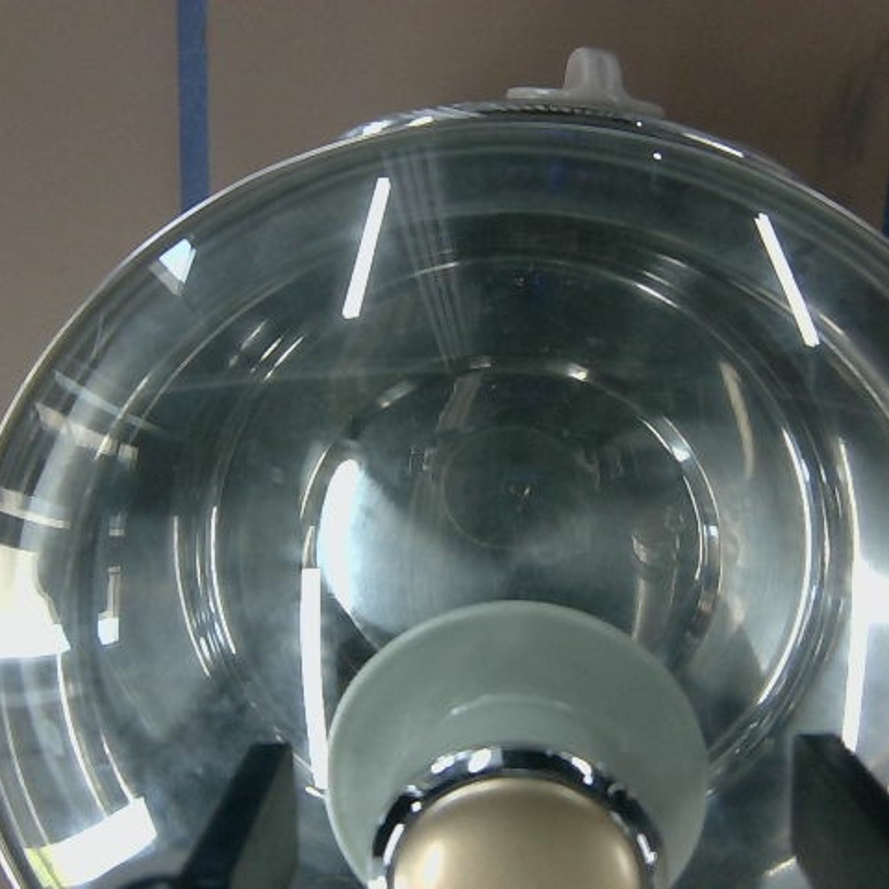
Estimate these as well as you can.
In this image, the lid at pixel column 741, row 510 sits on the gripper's right.
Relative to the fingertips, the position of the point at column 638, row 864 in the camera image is lower.
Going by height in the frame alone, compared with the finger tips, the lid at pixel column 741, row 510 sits higher.
